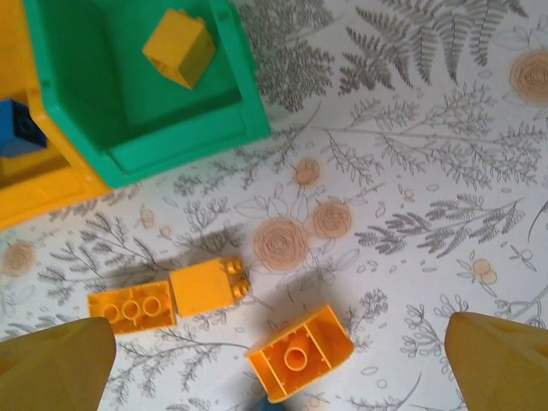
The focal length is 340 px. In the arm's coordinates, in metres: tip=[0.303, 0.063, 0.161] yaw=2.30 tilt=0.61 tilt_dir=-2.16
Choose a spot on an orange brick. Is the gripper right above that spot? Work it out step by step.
Orange brick: at (178, 47)
Going straight down, the gripper lands at: (315, 286)
Error right in the image ≈ -0.087 m
Error up in the image ≈ 0.169 m
Image right, in the arm's axes = (cos(yaw), sin(yaw)) = (cos(2.30), sin(2.30)) = (-0.666, 0.746)
Image up, in the arm's axes = (-sin(yaw), cos(yaw)) = (-0.746, -0.666)
Move = error right * image right + error up * image up = -0.087 * (-0.666, 0.746) + 0.169 * (-0.746, -0.666) = (-0.068, -0.177) m
Target = tip + move = (0.303, 0.063) + (-0.068, -0.177) = (0.235, -0.114) m
Distance to move = sqrt((-0.068)^2 + (-0.177)^2) = 0.190 m
Lined up (within 0.02 m)? 0.190 >= 0.02, so no
